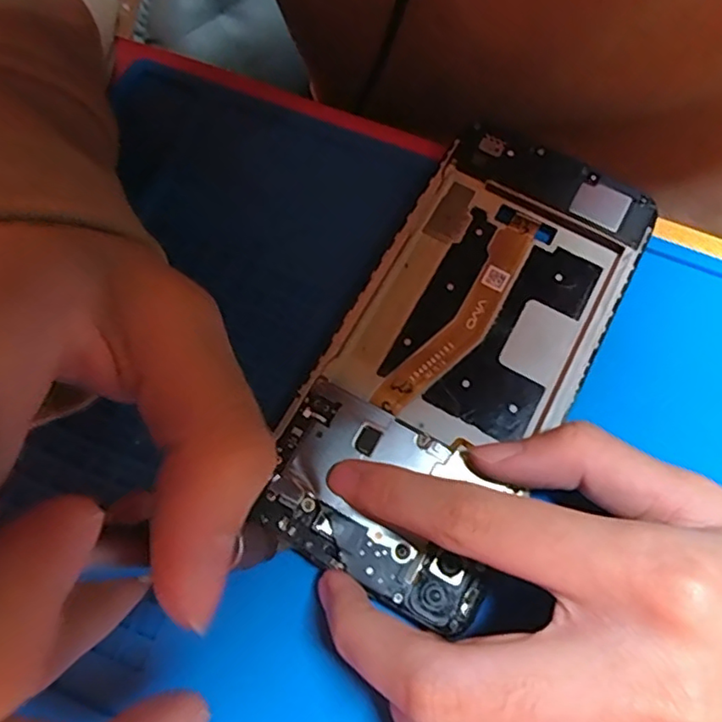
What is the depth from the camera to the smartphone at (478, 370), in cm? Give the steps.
Edges: (548, 149), (350, 574)
Physical span parallel to the image plane ~ 14.0 cm
Span in pixels = sqrt((548 - 350)**2 + (574 - 149)**2) = 469 px
Focal length ~ 600 px
Distance from the camera = focal length * physical span / span in pixels = 600 * 14.0 / 469 = 17.9 cm
